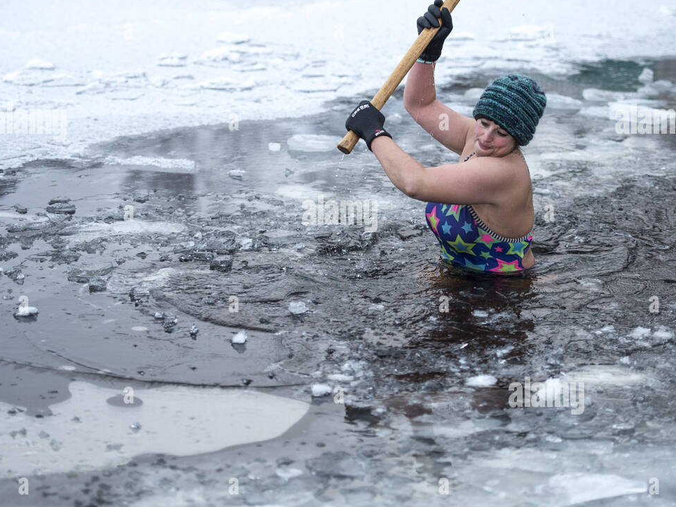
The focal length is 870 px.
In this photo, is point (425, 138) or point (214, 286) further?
point (425, 138)

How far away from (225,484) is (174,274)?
57.4 inches

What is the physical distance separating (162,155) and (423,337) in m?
2.63

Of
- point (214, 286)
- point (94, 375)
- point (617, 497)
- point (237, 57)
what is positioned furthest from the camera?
point (237, 57)

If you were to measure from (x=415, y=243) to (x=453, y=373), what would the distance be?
127cm

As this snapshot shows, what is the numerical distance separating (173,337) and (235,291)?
45 cm

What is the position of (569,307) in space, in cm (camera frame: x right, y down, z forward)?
(93, 22, 349)

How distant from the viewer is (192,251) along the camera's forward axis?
12.9 feet

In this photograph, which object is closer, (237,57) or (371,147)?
(371,147)

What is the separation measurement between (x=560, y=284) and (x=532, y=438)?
1221 mm

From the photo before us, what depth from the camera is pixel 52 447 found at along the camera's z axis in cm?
254

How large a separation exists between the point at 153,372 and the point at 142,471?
0.55 metres

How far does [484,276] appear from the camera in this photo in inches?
146

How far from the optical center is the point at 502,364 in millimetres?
3035

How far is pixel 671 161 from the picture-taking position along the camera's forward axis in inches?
216

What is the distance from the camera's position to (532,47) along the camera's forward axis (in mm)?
8380

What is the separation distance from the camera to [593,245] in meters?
4.19

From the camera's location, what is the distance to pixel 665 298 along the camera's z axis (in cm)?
360

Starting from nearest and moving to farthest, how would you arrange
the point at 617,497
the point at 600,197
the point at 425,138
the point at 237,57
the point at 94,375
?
the point at 617,497, the point at 94,375, the point at 600,197, the point at 425,138, the point at 237,57

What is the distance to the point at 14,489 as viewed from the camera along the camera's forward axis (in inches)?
93.4

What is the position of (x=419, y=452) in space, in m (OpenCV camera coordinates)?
(0.24, 0.58, 2.55)

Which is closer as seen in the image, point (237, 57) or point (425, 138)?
point (425, 138)

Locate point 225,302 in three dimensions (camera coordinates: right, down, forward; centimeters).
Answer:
(-45, 19, 347)
